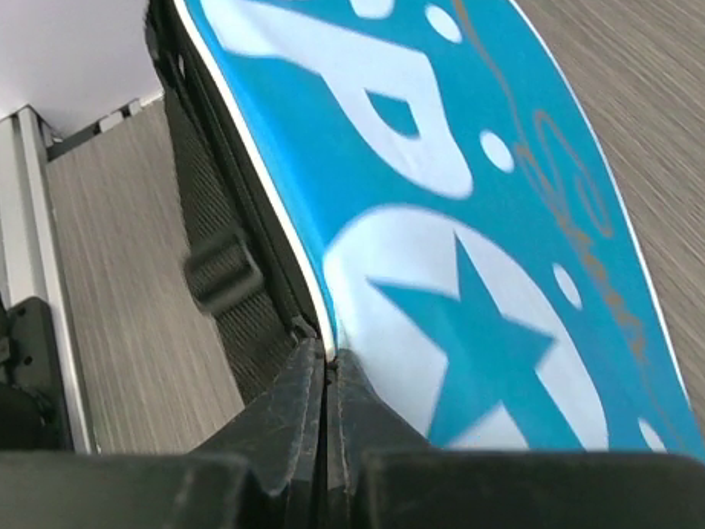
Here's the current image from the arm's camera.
Estimate, in the real 3D scene, the distance from the black strap located at (219, 271) to the cover located at (456, 228). Reply in plain English. Approximately 7.9 cm.
For this image, determine the depth of the cover located at (456, 228). Reply in plain English. It's 19.6 cm away.
How much farther than the black strap located at (219, 271) is point (696, 274) from the camera? Reply in plain English. 13.1 cm farther.
Along the viewing direction, how far away is point (311, 17)? Reply in plain English. 21.5 cm, roughly.
I want to know how far point (113, 223) is from the camera. Reply in plain English. Point (113, 223) sits about 42.3 cm away.
Please give distance of point (609, 272) from point (421, 356). Reply in plain English. Just about 14.1 cm.
